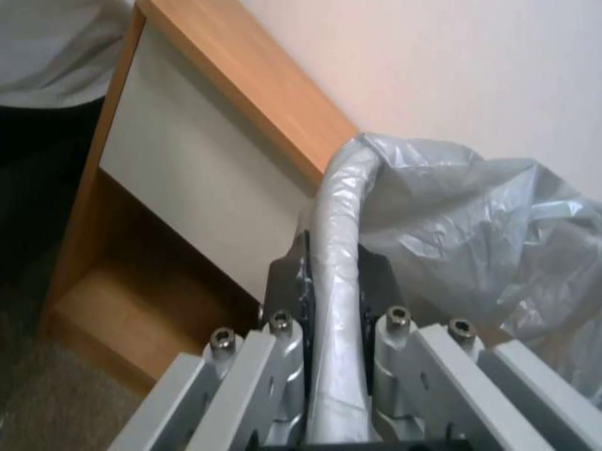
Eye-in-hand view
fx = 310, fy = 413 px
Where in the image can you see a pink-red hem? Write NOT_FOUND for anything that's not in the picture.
NOT_FOUND
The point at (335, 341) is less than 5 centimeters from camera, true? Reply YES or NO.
NO
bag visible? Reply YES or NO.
YES
